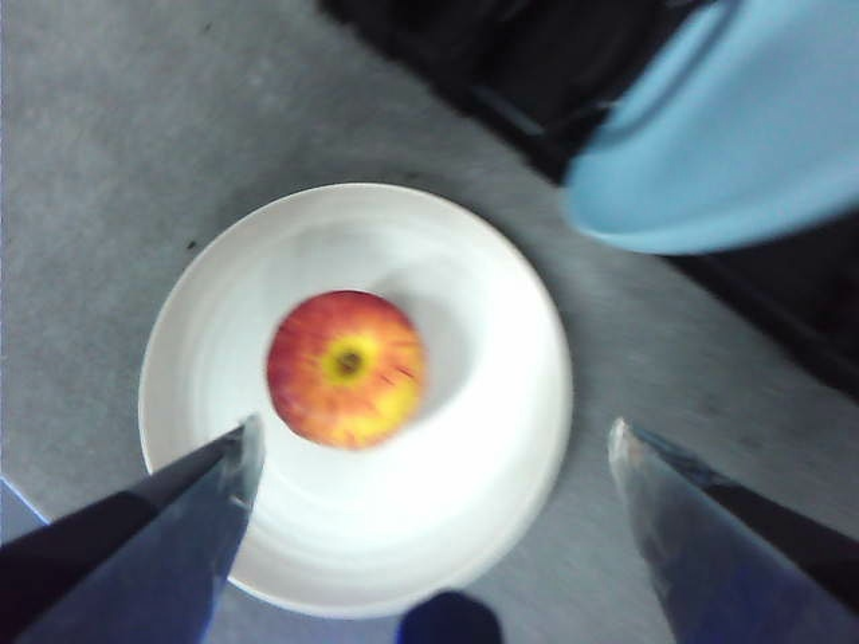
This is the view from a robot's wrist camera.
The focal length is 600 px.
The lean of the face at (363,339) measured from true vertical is 86 degrees.
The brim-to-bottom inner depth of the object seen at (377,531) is 2.2 cm.
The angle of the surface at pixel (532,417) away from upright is 60 degrees.
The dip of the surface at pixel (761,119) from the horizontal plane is 56 degrees.
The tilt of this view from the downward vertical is 9 degrees.
